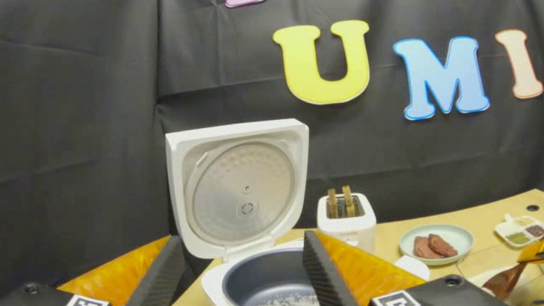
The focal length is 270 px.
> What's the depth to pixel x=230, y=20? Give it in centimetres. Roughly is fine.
95 cm.
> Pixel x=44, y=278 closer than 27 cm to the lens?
No.
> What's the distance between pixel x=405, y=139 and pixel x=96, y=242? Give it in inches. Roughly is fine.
44 in.
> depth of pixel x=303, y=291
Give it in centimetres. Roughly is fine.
48 cm.
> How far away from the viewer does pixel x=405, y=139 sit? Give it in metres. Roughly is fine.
0.85 m.
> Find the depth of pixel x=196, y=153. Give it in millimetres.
374 mm.
